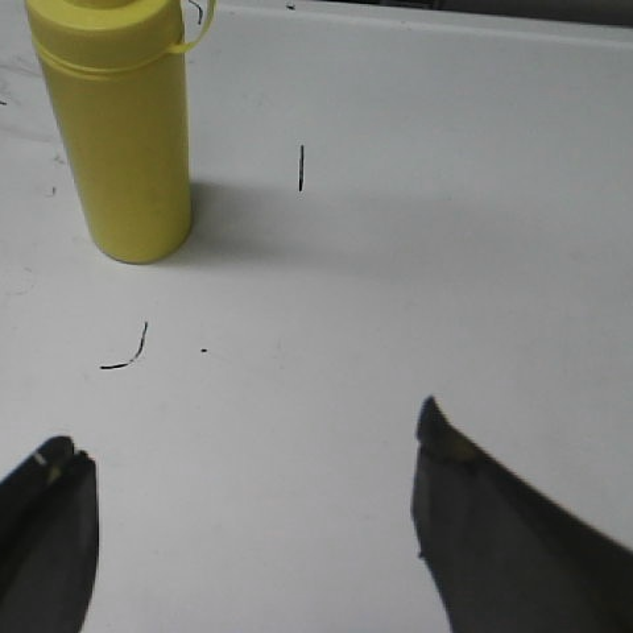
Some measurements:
gripper-frame in-plane gripper move to the bottle at <108, 53>: left: 5.4 cm, up: 7.2 cm
sensor-to-bottle at <108, 53> distance: 24.9 cm
